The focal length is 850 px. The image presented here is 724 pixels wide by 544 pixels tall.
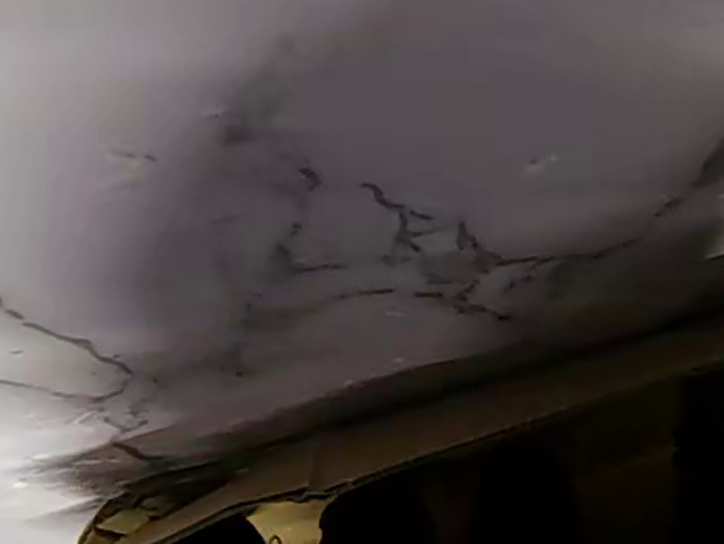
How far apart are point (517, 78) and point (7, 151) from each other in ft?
0.119

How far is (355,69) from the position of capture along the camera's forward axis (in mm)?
61

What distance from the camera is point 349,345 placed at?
10.9cm

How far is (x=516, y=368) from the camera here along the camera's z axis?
11.8 cm

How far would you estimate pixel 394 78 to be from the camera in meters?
0.062

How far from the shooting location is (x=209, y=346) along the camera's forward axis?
0.327 feet

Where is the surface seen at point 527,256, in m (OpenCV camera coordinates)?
(0.019, -0.002, 0.097)

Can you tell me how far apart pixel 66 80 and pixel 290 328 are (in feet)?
0.157

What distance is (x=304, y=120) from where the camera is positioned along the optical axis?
65 millimetres

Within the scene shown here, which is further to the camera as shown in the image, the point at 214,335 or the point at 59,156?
the point at 214,335

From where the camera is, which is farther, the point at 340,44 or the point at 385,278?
the point at 385,278

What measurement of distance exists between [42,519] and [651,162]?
0.357ft

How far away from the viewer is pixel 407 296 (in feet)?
0.327

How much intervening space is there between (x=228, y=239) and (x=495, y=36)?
1.25 inches

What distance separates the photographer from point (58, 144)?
6.3cm

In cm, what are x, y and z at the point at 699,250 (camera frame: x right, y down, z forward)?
(4.5, -0.3, 10.7)

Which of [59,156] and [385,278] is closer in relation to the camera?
[59,156]

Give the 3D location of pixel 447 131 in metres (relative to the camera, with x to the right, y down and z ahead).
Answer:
(0.007, -0.012, 0.070)

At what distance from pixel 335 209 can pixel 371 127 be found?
0.013m

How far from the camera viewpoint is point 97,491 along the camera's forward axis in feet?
0.421
